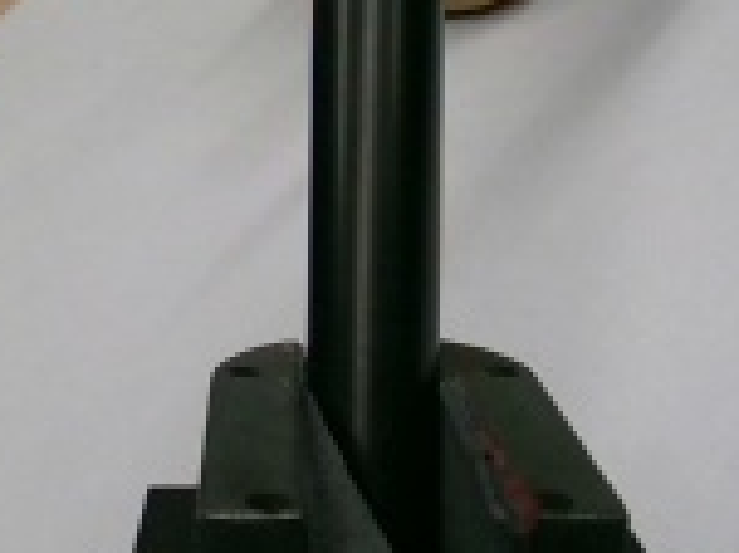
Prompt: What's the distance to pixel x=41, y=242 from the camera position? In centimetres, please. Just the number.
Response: 28.0

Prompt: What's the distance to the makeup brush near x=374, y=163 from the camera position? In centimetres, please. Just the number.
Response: 8.5

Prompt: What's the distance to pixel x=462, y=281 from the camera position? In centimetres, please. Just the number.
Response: 20.2

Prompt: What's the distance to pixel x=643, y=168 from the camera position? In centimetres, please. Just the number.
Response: 20.6

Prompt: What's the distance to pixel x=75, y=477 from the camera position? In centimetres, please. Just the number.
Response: 20.5

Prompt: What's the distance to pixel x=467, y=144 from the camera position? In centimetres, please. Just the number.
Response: 23.3

